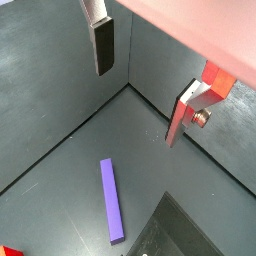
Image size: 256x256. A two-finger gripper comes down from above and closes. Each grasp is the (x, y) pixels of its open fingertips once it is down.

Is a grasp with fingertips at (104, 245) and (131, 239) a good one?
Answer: No

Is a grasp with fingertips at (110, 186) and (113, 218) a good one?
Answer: No

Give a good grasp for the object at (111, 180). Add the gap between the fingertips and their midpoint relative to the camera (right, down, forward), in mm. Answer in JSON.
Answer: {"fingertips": [[99, 205], [123, 197]], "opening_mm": 42, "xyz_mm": [-23, 94, 269]}

